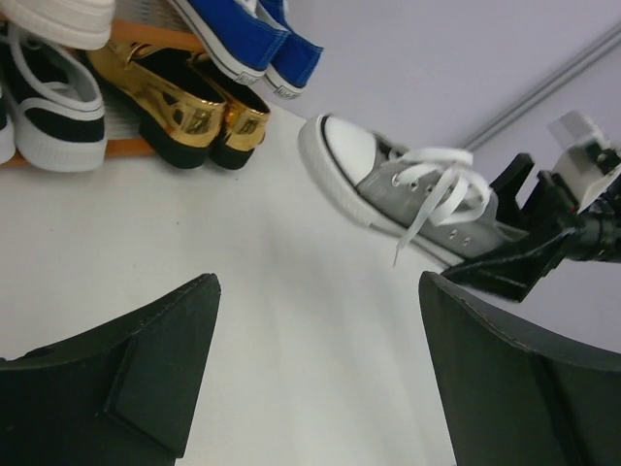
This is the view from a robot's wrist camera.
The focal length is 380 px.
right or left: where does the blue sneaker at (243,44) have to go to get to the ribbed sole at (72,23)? left
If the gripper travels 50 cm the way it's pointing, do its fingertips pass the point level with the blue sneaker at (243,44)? yes
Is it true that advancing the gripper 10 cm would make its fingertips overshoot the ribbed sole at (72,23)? no
